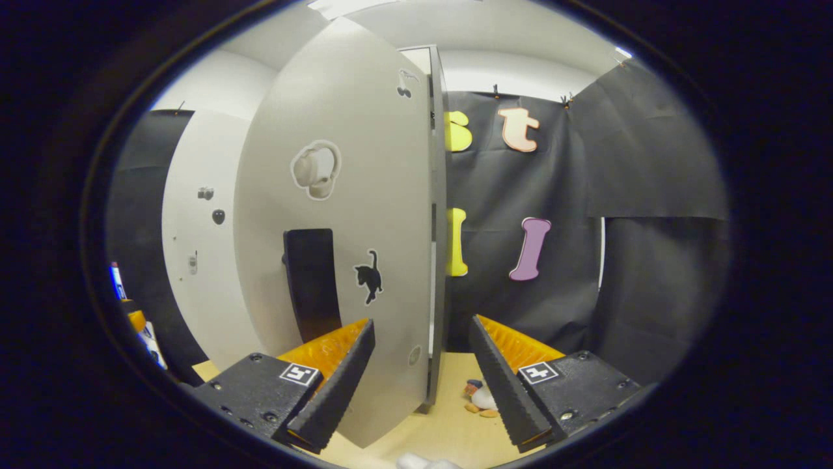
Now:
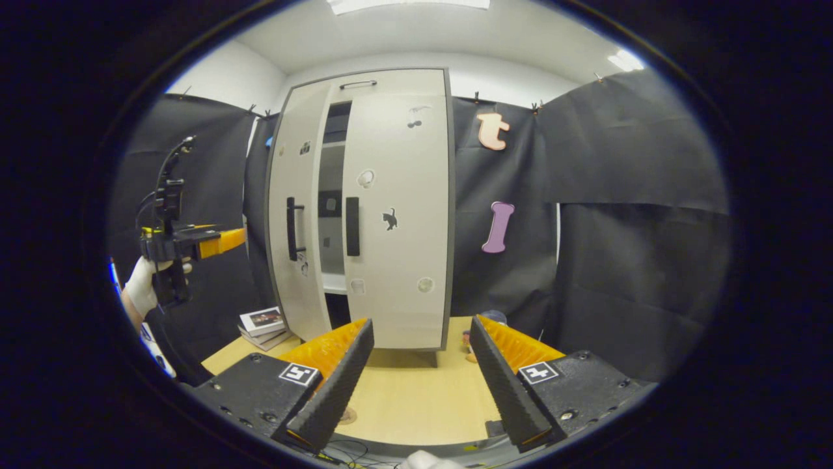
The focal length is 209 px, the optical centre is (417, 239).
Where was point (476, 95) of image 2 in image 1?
[495, 88]
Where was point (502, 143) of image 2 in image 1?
[532, 144]
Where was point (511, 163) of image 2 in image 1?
[544, 169]
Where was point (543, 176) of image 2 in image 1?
[583, 183]
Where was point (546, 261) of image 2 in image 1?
[585, 289]
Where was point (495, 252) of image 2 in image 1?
[526, 279]
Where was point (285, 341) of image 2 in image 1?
hidden
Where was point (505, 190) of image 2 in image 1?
[539, 203]
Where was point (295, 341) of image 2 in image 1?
hidden
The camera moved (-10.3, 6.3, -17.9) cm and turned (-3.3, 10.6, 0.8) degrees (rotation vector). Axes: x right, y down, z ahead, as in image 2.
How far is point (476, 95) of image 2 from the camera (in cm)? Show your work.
In image 1: (495, 88)
Lens distortion: too large to triangulate
Depth by eye ≈ 90.5 cm
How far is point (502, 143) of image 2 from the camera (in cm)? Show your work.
In image 1: (532, 144)
Lens distortion: too large to triangulate
Depth by eye ≈ 94.8 cm
